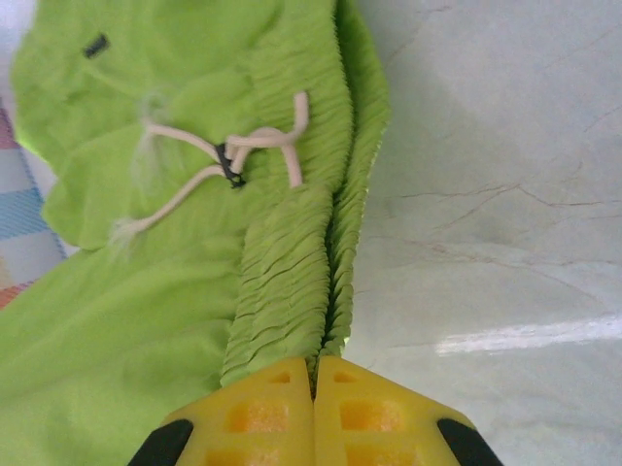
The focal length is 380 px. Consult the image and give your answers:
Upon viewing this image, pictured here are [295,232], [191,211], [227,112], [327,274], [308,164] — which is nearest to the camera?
[327,274]

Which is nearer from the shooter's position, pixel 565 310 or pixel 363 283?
pixel 565 310

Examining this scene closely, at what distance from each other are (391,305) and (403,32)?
0.145 meters

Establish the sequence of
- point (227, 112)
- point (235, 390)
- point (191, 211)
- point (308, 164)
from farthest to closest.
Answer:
point (191, 211), point (227, 112), point (308, 164), point (235, 390)

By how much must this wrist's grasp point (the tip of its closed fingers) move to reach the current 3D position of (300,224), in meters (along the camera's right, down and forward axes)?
(-0.004, -0.039, 0.060)

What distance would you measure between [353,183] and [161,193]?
0.169 metres

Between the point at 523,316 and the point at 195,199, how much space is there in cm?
20.0

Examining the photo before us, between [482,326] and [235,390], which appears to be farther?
[482,326]

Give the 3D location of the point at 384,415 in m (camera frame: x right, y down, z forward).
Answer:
(0.014, 0.034, 0.070)

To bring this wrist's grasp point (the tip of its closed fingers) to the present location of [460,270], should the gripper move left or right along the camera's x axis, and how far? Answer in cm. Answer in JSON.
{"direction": "right", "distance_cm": 7.6}

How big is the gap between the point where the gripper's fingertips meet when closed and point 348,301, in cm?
3.5

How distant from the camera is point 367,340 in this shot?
9.69 inches

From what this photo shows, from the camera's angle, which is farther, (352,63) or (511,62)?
(352,63)

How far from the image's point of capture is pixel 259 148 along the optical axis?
0.184 meters

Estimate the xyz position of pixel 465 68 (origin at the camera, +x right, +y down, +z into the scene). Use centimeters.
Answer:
(6.9, -7.2, 16.5)

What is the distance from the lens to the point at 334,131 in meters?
0.170

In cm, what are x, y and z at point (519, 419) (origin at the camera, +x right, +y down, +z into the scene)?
(10.8, 9.5, 19.2)

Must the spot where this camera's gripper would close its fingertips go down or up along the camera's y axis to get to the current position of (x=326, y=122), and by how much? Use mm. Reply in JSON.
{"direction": "up", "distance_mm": 86}

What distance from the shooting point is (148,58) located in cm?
28.3

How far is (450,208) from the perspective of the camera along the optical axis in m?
0.186

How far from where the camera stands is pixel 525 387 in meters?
0.186

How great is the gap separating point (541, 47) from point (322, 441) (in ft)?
0.531

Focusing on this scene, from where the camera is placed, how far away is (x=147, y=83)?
11.48 inches

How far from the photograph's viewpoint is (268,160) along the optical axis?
0.205 metres

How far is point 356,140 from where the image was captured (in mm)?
171

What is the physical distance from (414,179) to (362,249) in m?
0.056

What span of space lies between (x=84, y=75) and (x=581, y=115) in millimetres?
400
